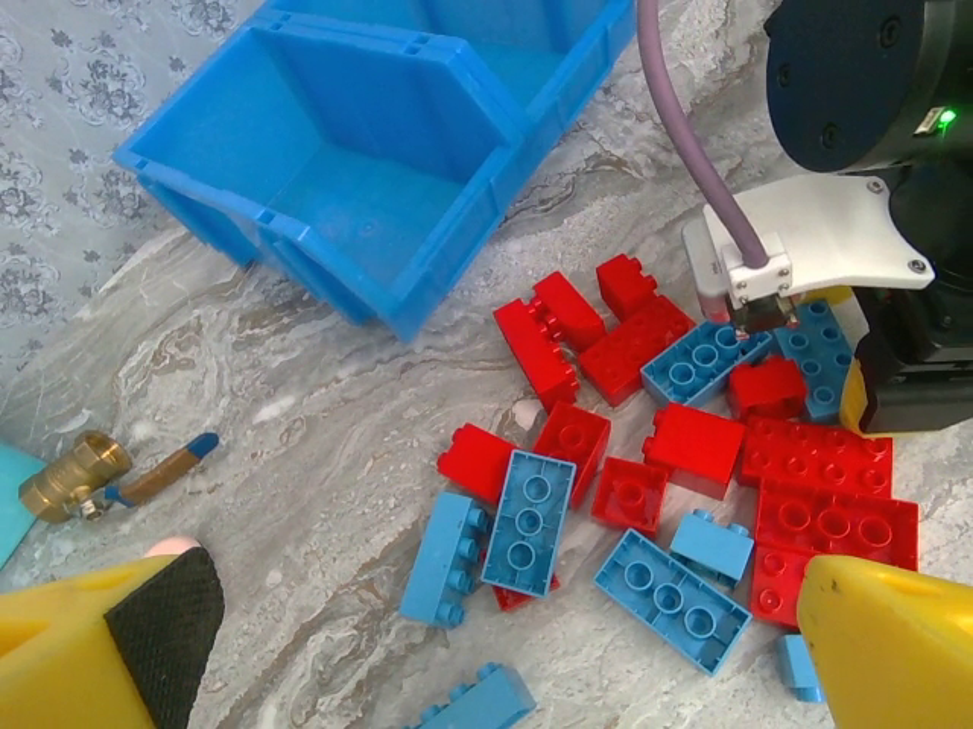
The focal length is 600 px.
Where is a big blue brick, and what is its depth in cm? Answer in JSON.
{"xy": [444, 570], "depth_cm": 29.4}
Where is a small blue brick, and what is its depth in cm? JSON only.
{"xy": [674, 603], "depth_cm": 27.6}
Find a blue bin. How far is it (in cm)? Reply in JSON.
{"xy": [356, 140], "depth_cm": 49.6}
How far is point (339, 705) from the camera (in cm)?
30.7
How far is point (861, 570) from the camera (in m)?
0.080
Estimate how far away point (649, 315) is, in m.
0.341
